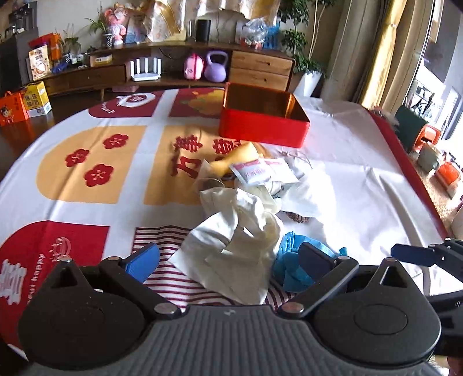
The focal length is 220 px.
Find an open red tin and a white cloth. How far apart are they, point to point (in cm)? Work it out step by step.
Open red tin: at (262, 130), depth ~ 41.2 cm
White cloth: at (237, 237), depth ~ 23.2 cm
Gap across the image ~ 18.0 cm
Depth gap = 41.2 - 23.2 = 18.0 cm
Distance = sqrt(gap across the image**2 + depth gap**2) = sqrt(18.0**2 + 18.0**2) = 25.5 cm
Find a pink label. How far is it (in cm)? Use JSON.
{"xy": [252, 172], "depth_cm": 27.2}
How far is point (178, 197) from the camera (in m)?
0.30
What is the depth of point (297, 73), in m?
1.56
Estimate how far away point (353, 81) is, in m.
1.49
